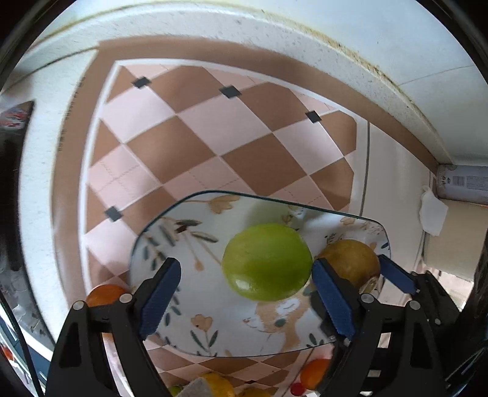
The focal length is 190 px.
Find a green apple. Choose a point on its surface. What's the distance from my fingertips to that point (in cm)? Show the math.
Where the fingertips would meet: pixel (244, 255), depth ≈ 13.1 cm
Green apple: pixel (267, 261), depth ≈ 11.4 cm
Forward = object depth - fingertip depth = 11.4 - 13.1 = -1.7 cm
Right of the fingertips ≈ 1.4 cm
Down from the fingertips ≈ 0.0 cm
Straight-line distance = √(forward² + right² + down²) = √((-1.7)² + 1.4² + 0.0²) = 2.2 cm
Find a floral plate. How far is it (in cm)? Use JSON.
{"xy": [171, 244], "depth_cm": 13.3}
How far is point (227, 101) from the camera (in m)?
0.141
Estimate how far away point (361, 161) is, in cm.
17.9
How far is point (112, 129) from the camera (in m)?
0.122
